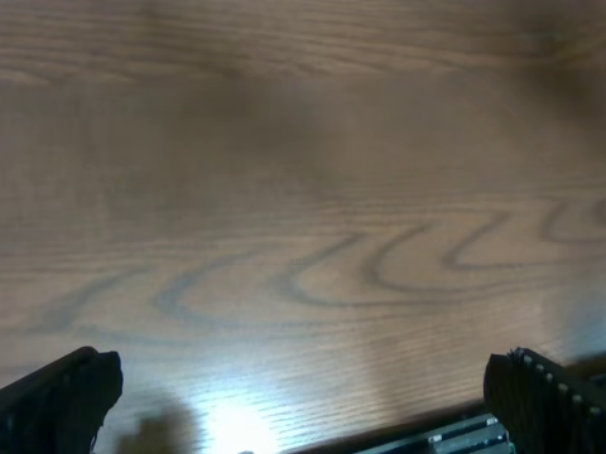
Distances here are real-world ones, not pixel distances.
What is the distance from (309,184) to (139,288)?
19.4 centimetres

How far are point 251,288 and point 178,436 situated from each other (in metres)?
0.148

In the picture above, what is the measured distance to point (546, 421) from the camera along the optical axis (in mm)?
74

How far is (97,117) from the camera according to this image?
38.6cm

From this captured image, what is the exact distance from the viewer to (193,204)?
0.397 metres

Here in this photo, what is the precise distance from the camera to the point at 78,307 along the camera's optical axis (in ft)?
1.187

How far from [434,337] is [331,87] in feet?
0.965

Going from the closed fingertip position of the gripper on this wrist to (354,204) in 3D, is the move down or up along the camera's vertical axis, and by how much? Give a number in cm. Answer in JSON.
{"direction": "up", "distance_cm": 5.7}

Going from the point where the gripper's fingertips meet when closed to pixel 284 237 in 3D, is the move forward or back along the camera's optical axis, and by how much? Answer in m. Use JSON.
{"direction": "forward", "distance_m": 0.320}

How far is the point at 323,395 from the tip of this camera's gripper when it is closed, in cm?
33.8

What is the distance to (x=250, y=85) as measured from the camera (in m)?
0.427

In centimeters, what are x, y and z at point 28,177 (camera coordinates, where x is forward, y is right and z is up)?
(36.5, -24.5, 4.5)

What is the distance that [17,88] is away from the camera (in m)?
0.372

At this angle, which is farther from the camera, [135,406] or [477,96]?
[477,96]

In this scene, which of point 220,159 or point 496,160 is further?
point 496,160

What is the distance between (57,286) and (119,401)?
115 millimetres

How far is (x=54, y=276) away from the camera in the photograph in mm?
360

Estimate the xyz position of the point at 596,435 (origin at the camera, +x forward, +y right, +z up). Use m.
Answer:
(0.063, 0.046, -0.032)

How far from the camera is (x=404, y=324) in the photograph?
1.426 feet

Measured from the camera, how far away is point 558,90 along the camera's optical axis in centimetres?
52.8

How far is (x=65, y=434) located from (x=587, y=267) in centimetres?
58.4

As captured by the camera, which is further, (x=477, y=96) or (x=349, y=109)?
(x=477, y=96)

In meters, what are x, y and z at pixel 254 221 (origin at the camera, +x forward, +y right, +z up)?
(0.410, -0.048, 0.006)

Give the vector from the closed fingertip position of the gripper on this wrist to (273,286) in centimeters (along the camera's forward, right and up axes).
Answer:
(31.1, -2.9, -2.5)

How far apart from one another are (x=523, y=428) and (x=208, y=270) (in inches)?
13.34

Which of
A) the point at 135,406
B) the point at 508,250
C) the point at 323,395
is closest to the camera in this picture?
the point at 135,406

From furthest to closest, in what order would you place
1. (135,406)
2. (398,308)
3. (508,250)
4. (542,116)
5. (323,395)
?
(542,116)
(508,250)
(398,308)
(323,395)
(135,406)
